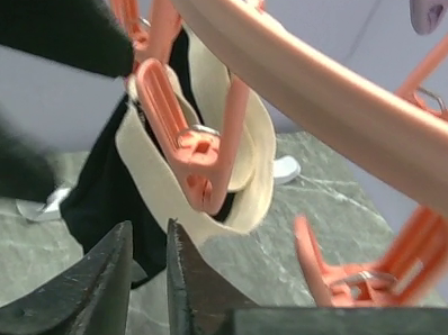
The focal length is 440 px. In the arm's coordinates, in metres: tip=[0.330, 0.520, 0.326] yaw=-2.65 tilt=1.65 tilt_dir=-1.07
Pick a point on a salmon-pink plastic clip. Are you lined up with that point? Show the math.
Salmon-pink plastic clip: pixel (182, 142)
Going straight down, the gripper lands: below the image
Error right in the image ~ 0.008 m
Error up in the image ~ 0.021 m
Image right, in the arm's axes = (cos(yaw), sin(yaw)) = (cos(-2.65), sin(-2.65)) = (-0.882, -0.472)
Image up, in the arm's axes = (-sin(yaw), cos(yaw)) = (0.472, -0.882)
Move = error right * image right + error up * image up = 0.008 * (-0.882, -0.472) + 0.021 * (0.472, -0.882) = (0.003, -0.022) m
Goal = tip + move = (0.330, 0.520) + (0.003, -0.022) = (0.333, 0.498) m
Length of the move = sqrt(0.003**2 + (-0.022)**2) = 0.022 m
Lined up (within 0.02 m)? 0.022 >= 0.02, so no
